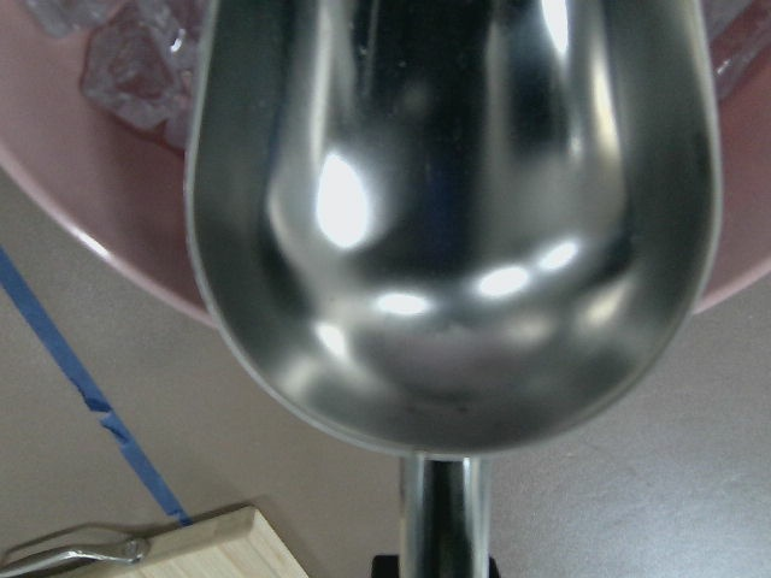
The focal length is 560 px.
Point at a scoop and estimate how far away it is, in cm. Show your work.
Location: (453, 204)
Opposite edges: (201, 288), (699, 288)
Apparent size = 699 - 201 = 498 px
Actual size ≈ 9.7 cm
Depth = focal length · actual size / apparent size = 560 · 9.7 / 498 = 10.9 cm
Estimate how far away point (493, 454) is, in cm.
10.2
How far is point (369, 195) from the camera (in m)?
0.11
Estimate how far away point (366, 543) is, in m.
0.31
